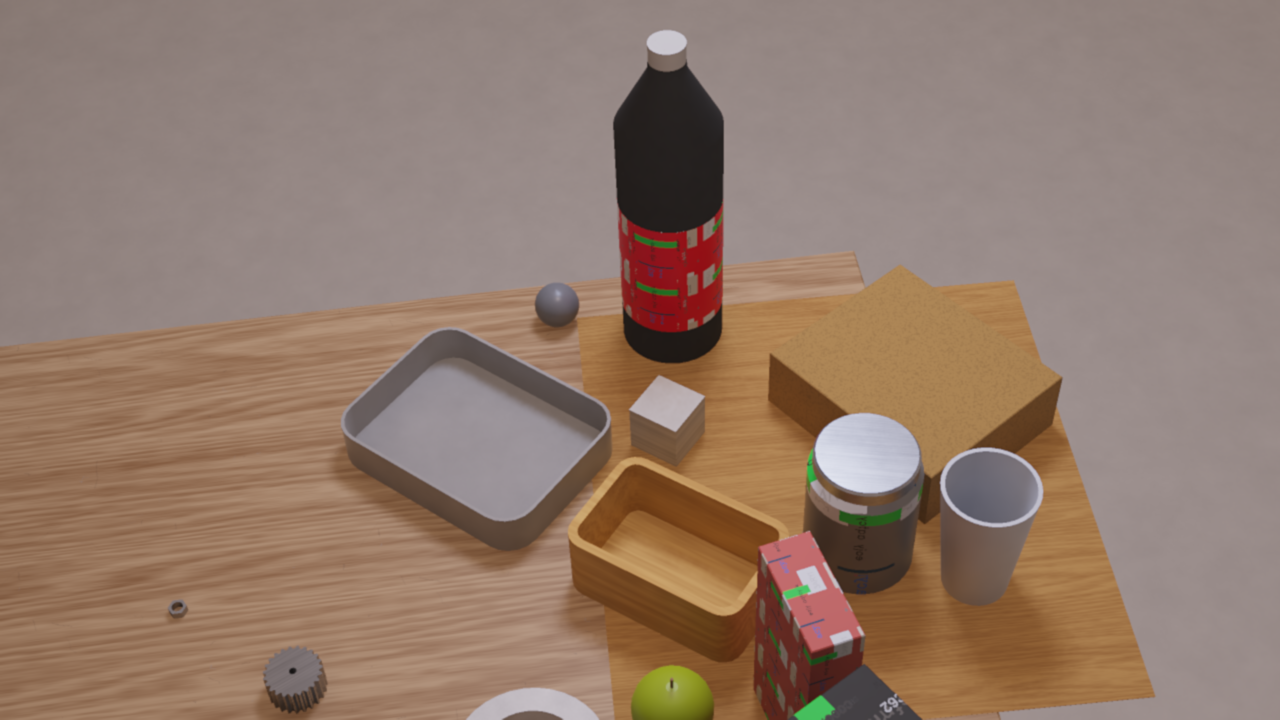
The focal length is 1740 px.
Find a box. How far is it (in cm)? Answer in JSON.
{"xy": [800, 628], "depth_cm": 111.8}
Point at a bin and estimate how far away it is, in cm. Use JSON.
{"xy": [675, 550], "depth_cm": 137.8}
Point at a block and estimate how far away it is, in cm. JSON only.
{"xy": [667, 420], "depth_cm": 141.5}
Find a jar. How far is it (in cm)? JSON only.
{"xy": [864, 500], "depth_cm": 126.1}
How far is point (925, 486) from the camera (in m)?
1.361
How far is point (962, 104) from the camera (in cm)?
287.4
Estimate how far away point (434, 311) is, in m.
1.571
